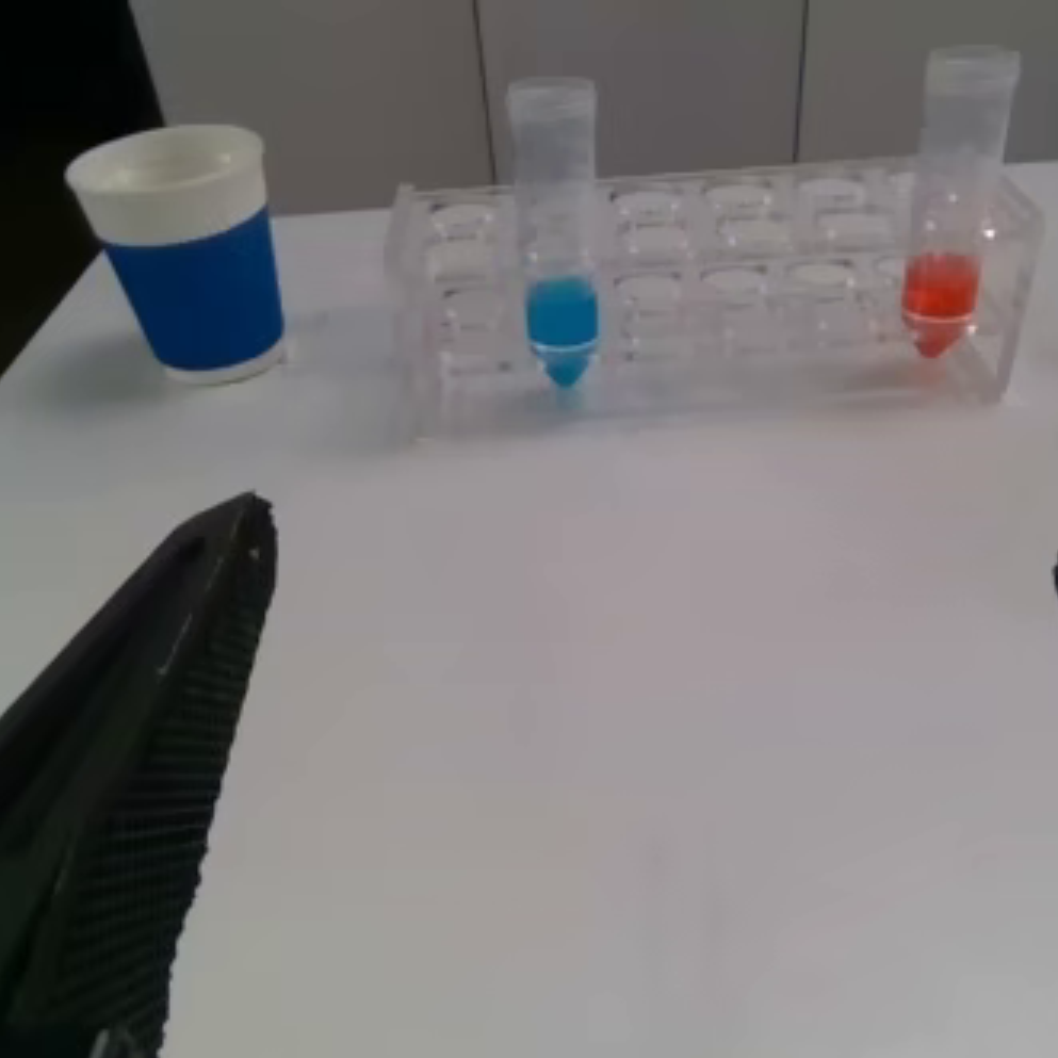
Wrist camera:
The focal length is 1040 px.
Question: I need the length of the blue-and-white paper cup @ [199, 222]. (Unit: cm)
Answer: 11 cm

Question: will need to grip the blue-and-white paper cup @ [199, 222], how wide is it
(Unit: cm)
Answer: 6 cm

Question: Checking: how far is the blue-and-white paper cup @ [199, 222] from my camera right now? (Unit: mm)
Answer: 408 mm

